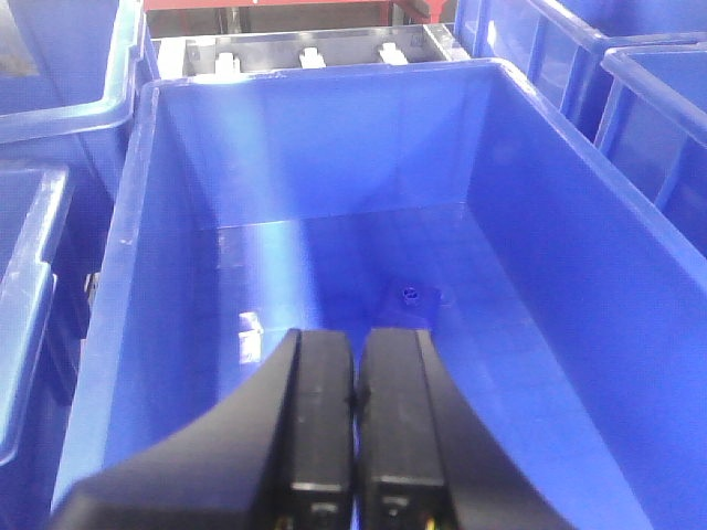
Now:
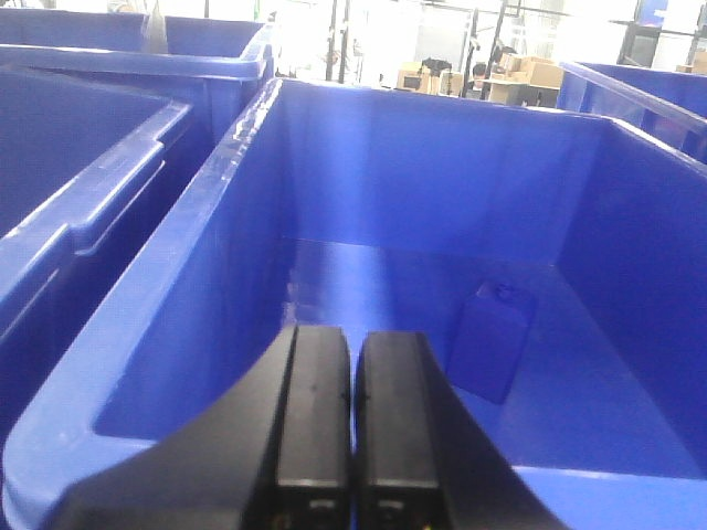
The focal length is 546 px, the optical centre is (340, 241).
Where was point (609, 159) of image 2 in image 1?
[500, 108]
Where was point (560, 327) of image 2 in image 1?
[470, 278]
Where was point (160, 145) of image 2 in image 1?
[47, 265]
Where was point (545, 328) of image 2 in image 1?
[457, 283]
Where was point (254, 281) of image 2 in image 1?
[179, 330]
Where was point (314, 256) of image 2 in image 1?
[236, 247]
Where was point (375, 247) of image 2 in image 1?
[294, 221]
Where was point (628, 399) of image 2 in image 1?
[527, 347]
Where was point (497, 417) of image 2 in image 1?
hidden
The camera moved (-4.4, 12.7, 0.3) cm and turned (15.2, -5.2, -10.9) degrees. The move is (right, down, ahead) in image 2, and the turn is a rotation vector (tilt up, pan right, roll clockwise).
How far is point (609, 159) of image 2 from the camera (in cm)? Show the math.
Match in image 1: (500, 108)
Lens distortion: small
Without the rotation = (500, 108) rotated by (-15.2, 5.2, 10.9) degrees = (560, 290)
Parallax in y = 290 - 159 = 131 px
Pixels from centre = 290 - 241 = 49 px
Depth = (focal length × move down - pixels from centre × move ahead) / parallax = (546 × 12.7 - 49 × 0.3) / 131 = (6934.2 - 14.7) / 131 = 6919.5 / 131 = 52.8 cm
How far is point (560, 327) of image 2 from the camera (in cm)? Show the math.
Match in image 1: (470, 278)
Lens distortion: small
Without the rotation = (470, 278) rotated by (-15.2, 5.2, 10.9) degrees = (509, 464)
Parallax in y = 464 - 327 = 137 px
Pixels from centre = 464 - 241 = 223 px
Depth = (focal length × move down - pixels from centre × move ahead) / parallax = (546 × 12.7 - 223 × 0.3) / 137 = (6934.2 - 66.9) / 137 = 6867.3 / 137 = 50.1 cm
